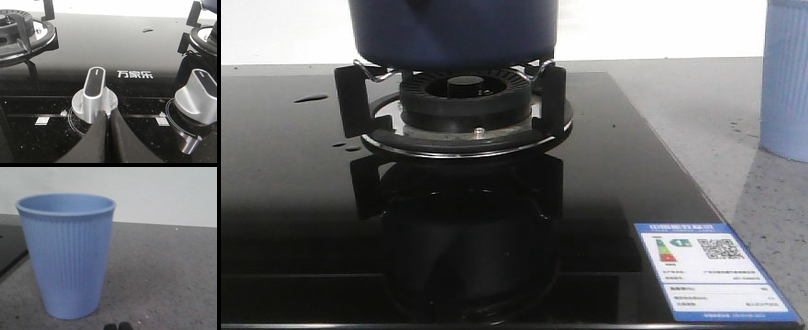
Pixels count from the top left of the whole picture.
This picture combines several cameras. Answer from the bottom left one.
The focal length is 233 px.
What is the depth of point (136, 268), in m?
0.340
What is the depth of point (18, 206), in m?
0.184
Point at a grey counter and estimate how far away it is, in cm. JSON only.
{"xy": [178, 286], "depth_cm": 30.1}
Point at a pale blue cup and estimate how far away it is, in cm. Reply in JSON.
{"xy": [66, 253], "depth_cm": 19.0}
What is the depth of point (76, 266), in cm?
20.1
